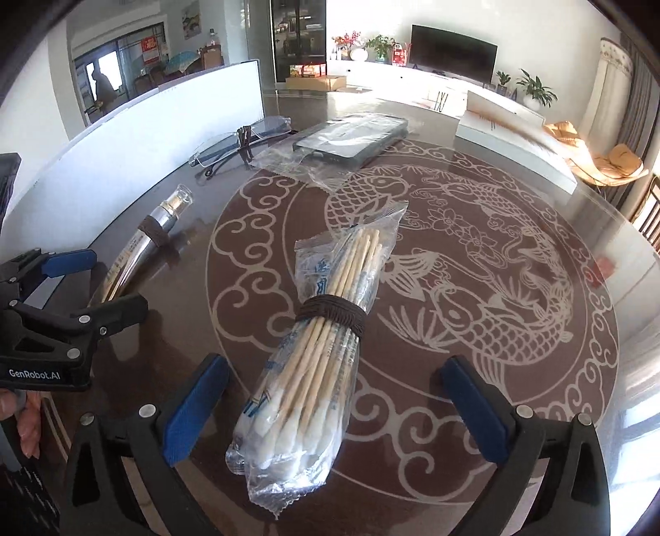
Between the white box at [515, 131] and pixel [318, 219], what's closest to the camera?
Pixel [318, 219]
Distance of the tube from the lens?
14.6 cm
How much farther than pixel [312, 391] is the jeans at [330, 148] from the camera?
This photo doesn't show any jeans.
